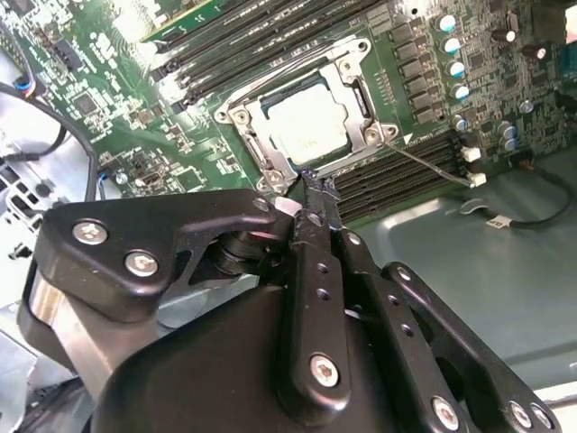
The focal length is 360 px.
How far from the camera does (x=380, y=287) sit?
9.6 centimetres

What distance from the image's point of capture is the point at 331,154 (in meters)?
0.24

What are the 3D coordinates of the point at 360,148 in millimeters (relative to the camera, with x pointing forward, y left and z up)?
(231, -47, 43)

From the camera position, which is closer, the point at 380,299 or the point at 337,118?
the point at 380,299

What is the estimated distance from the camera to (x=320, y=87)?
20.9cm

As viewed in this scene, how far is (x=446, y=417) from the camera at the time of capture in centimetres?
6.4

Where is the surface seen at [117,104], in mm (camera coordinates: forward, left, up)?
(224, 106, 70)

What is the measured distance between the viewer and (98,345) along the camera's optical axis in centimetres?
6.3

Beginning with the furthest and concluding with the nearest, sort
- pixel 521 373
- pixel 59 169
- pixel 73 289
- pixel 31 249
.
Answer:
pixel 59 169 > pixel 31 249 > pixel 521 373 > pixel 73 289

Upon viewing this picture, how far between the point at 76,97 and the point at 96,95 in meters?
0.01

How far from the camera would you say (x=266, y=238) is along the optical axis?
0.368 feet

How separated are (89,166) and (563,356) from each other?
26.8 centimetres

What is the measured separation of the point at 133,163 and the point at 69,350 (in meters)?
0.20

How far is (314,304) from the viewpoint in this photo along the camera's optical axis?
0.08m

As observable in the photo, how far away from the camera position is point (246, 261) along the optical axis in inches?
4.32

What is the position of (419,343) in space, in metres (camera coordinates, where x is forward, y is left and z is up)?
(0.080, -0.030, -0.029)

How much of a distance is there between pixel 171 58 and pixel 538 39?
20.7cm

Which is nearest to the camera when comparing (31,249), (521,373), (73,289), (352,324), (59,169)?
(73,289)

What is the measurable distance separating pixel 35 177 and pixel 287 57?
0.21 m

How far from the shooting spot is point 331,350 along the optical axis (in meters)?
0.07

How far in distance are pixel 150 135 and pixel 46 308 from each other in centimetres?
18.4

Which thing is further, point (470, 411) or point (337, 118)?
point (337, 118)

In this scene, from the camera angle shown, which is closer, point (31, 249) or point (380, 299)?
point (380, 299)
